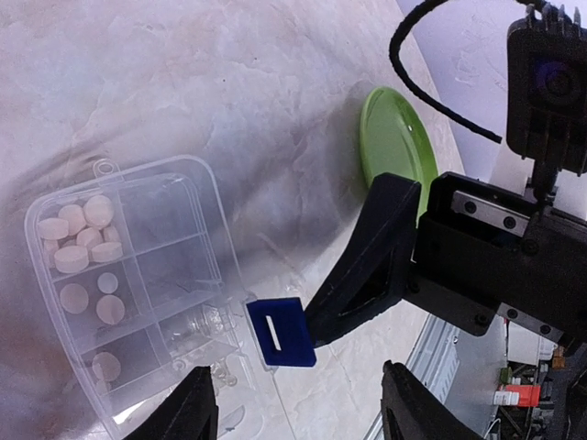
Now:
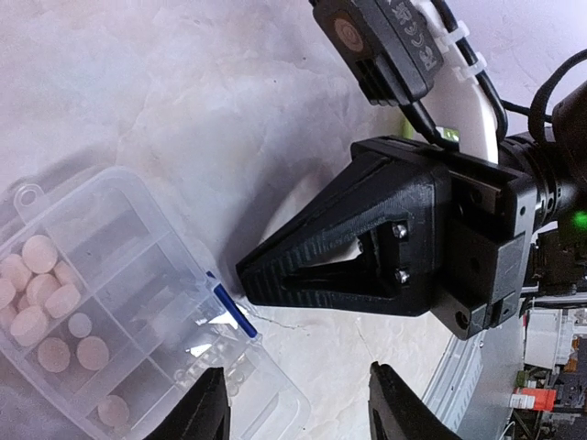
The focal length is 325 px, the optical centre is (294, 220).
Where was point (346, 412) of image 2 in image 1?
[305, 403]
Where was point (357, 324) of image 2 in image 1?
hidden
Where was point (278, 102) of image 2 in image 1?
[226, 99]
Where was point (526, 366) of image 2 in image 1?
[510, 363]
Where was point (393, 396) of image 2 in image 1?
on the gripper
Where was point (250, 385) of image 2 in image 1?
hidden
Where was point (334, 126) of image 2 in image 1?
[284, 122]
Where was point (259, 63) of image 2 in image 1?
[208, 64]
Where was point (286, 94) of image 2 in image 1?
[235, 93]
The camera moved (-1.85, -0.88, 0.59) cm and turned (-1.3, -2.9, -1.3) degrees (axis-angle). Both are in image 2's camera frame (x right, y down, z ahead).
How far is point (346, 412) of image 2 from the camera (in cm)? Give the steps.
Match in image 1: (305, 403)
Lens distortion: too large to triangulate
Depth ≈ 17.4 cm
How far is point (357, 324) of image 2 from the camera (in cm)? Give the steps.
Match in image 1: hidden, so can't triangulate
Depth ≈ 18.5 cm
